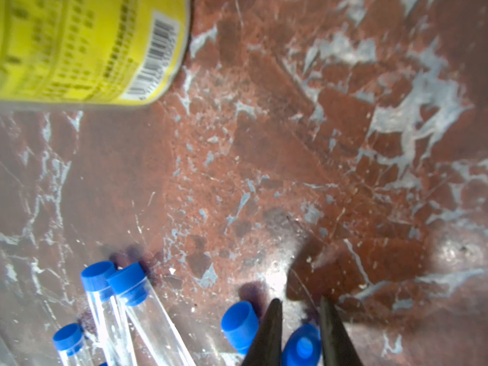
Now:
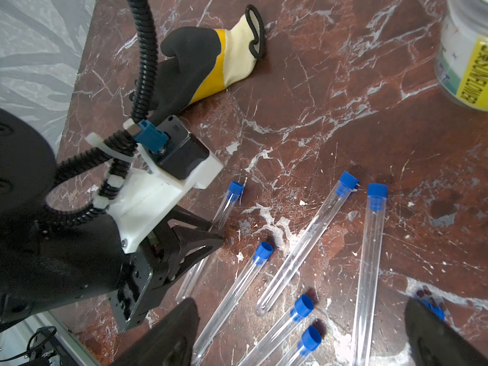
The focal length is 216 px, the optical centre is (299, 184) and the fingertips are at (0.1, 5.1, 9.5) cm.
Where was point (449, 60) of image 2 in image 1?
out of view
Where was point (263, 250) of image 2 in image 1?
out of view
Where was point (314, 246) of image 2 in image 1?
[136, 350]
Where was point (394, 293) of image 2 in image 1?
out of view
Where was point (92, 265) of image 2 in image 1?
out of view
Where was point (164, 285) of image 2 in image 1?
out of view
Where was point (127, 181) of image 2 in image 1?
out of view
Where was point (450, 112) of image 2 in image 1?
[127, 124]
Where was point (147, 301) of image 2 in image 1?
out of view
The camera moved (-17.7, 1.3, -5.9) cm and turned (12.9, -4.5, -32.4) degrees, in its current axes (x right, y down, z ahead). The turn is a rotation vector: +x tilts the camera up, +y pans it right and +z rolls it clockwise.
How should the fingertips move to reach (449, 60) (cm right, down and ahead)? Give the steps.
Match in image 1: out of view, so can't triangulate
Estimated depth ≈ 15.0 cm
Right of the camera ≈ 10.5 cm
Down from the camera ≈ -8.0 cm
Offset = (right, down, depth) - fingertips = (10.5, -8.0, 15.0) - (0.1, 5.1, 9.5) = (10.4, -13.1, 5.5) cm
Is that point where the fingertips would close? no
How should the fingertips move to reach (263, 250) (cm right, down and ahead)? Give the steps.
Match in image 1: out of view, so can't triangulate
Estimated depth ≈ 21.8 cm
Right of the camera ≈ -3.6 cm
Down from the camera ≈ 6.2 cm
Offset = (right, down, depth) - fingertips = (-3.6, 6.2, 21.8) - (0.1, 5.1, 9.5) = (-3.7, 1.1, 12.3) cm
Is that point where the fingertips would close? no
